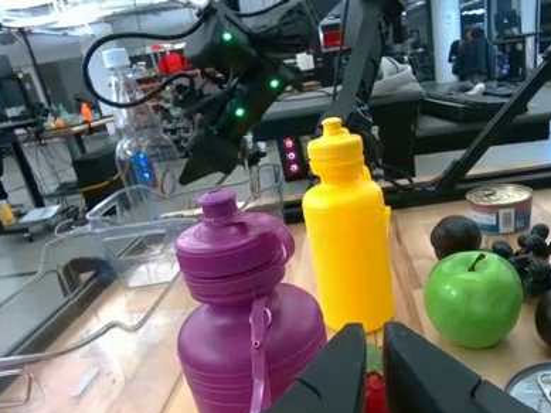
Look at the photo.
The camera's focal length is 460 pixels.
- distance left right from fingers to the green apple in millimeters? Use signs: + is left.
= -101
- I want to know the distance between the gripper fingertips and the yellow bottle at [346, 211]. [millimeters]
= 281
- What's the sideways correction so the jaws line up with the purple bottle at [251, 337] in millimeters? Use signs: + is left.
= 45
